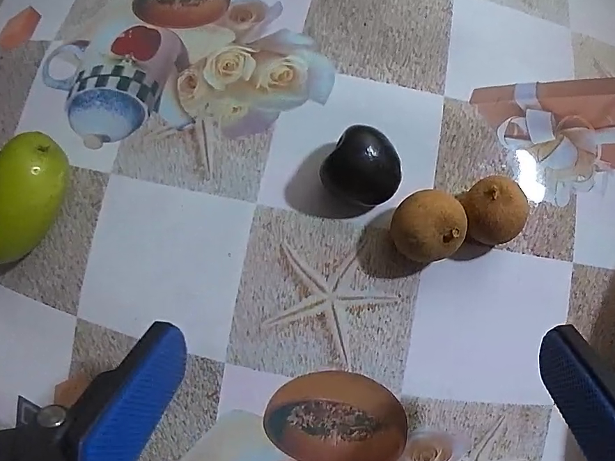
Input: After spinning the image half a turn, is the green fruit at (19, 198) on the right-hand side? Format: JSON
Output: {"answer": "yes"}
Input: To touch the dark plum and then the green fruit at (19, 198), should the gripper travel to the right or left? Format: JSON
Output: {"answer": "left"}
